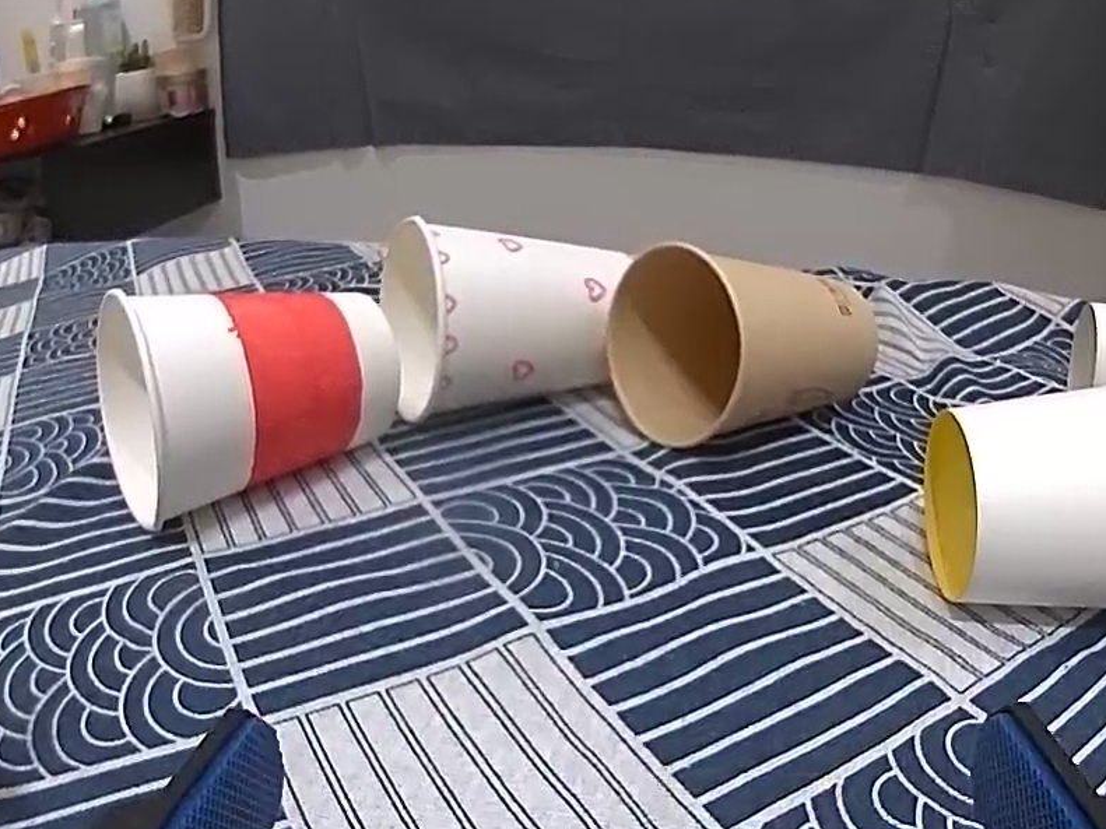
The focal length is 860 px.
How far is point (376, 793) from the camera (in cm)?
16.6
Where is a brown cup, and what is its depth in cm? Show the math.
Location: (715, 343)
Edges: (608, 328), (858, 388)
Apparent size = sqrt((858 - 608)**2 + (388 - 328)**2) = 257 px
Actual size ~ 9.7 cm
Distance = focal length * actual size / apparent size = 860 * 9.7 / 257 = 32.5 cm
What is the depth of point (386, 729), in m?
0.184
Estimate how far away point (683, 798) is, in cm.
17.0
